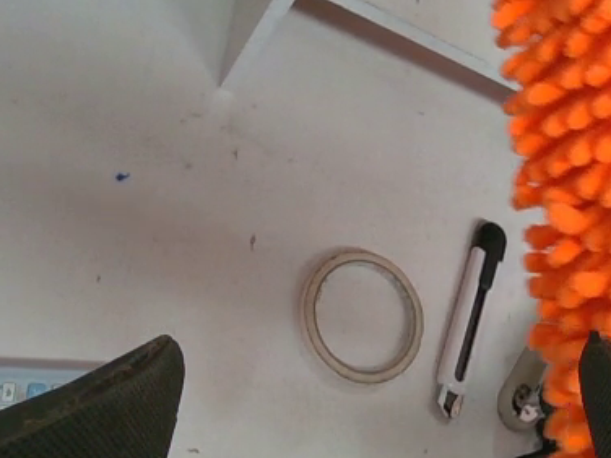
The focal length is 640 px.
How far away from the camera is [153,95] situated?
0.43 meters

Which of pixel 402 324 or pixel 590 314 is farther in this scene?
pixel 402 324

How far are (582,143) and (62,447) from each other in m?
0.14

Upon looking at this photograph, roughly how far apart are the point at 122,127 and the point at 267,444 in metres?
0.21

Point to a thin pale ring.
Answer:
[363, 314]

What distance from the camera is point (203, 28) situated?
468 millimetres

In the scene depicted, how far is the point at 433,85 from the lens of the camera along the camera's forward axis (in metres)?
0.55

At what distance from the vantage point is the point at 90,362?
0.36 m

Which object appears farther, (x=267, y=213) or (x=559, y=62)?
(x=267, y=213)

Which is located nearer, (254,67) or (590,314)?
(590,314)

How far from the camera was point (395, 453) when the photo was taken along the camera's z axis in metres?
0.41

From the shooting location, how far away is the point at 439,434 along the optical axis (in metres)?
0.43

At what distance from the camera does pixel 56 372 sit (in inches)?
13.42

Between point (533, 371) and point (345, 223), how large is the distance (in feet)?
0.60

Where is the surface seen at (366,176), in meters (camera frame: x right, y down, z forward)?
(0.047, -0.039, 0.482)

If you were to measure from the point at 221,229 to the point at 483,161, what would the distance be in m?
0.25

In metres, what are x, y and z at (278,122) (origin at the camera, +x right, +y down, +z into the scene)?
(-0.018, -0.075, 0.466)

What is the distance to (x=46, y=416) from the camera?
0.10 m
